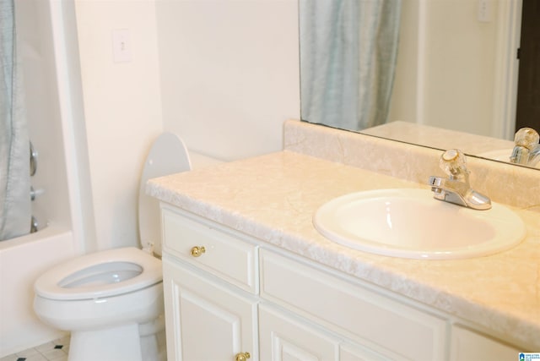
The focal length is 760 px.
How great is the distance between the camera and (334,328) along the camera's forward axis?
5.00 feet

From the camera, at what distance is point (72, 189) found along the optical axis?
272 centimetres

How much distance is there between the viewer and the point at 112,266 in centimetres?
257

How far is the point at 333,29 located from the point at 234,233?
71 centimetres

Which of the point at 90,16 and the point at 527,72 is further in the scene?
the point at 90,16

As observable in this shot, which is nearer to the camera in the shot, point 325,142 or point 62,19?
point 325,142

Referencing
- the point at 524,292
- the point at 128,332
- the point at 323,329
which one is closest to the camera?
the point at 524,292

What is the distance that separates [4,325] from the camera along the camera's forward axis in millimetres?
2699

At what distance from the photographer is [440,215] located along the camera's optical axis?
1.69 m

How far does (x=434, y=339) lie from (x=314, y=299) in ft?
0.97

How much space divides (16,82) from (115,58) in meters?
0.36

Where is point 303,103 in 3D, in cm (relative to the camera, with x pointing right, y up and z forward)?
(10, 23, 223)

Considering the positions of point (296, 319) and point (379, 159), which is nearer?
point (296, 319)

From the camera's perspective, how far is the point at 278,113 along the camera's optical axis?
2.30m

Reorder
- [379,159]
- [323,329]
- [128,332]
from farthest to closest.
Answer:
[128,332] > [379,159] > [323,329]

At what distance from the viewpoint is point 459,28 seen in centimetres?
177

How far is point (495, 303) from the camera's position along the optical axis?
1.22 meters

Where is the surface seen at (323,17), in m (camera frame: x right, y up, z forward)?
(0.15, 0.46, 2.13)

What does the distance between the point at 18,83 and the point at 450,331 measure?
191 cm

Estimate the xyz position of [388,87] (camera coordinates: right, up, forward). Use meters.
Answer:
(0.31, 0.24, 1.97)

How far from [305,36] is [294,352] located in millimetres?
949

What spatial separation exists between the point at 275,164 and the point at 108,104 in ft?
2.74

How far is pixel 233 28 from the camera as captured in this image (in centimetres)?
240
